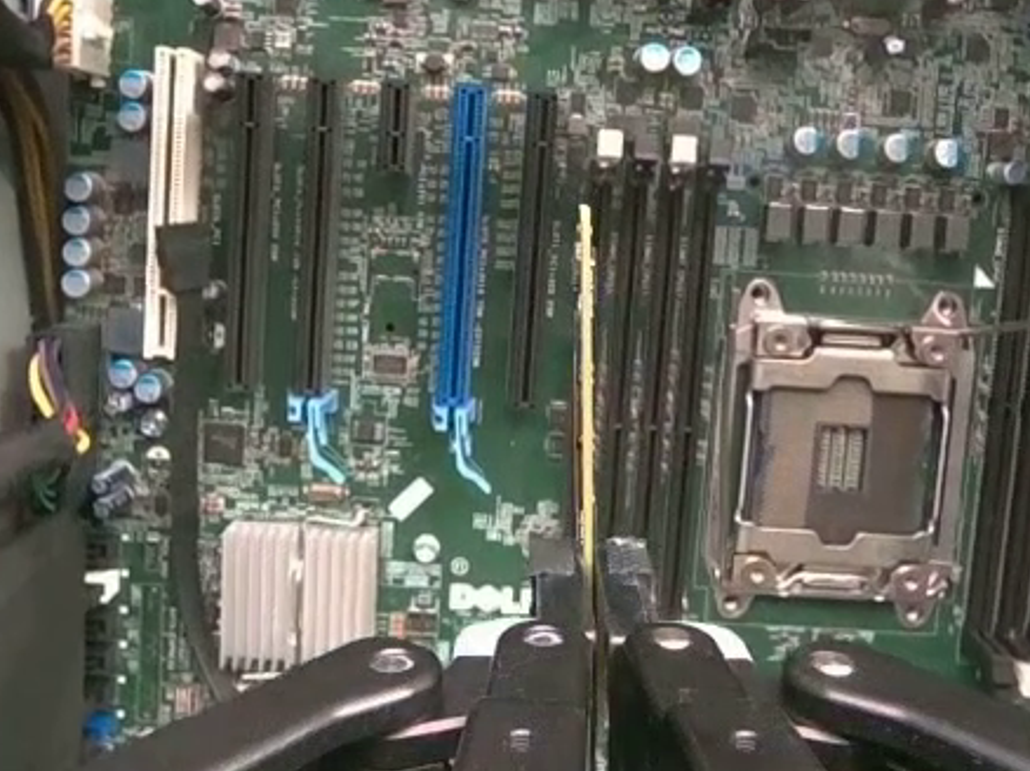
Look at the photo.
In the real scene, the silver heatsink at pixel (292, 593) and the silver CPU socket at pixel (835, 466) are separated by 16.2 centimetres, point to point.
